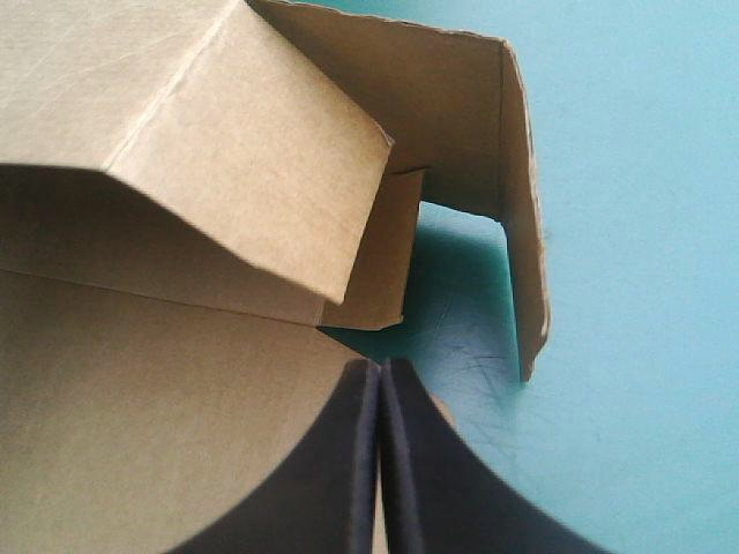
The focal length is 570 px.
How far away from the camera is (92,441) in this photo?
360 millimetres

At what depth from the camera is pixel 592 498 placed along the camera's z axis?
0.303 meters

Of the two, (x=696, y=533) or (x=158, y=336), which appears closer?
(x=696, y=533)

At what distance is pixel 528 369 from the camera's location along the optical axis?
1.041ft

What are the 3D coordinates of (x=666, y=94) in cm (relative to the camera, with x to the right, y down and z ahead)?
(20.9, -11.0, 40.4)

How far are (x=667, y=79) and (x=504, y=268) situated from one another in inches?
7.45

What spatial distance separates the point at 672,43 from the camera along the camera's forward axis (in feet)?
1.387

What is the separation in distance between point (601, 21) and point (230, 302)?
35.0 cm

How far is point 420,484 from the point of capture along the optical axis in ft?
0.244

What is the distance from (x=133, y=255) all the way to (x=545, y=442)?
30.4 cm

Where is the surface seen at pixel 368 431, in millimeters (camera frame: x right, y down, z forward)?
(0, 29, 91)

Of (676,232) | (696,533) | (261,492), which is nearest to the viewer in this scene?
(261,492)

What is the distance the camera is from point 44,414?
14.71 inches

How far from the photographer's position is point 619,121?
400 millimetres

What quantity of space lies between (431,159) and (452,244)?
0.088 m

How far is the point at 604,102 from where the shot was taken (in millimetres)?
410

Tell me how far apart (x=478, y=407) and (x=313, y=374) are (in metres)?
0.102

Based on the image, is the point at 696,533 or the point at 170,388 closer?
the point at 696,533

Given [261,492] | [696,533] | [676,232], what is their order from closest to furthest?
[261,492] → [696,533] → [676,232]

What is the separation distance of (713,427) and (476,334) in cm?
13.3

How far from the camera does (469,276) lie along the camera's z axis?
367mm

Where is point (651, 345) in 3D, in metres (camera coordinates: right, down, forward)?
(0.163, 0.055, 0.331)

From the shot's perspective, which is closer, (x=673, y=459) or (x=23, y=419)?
(x=673, y=459)
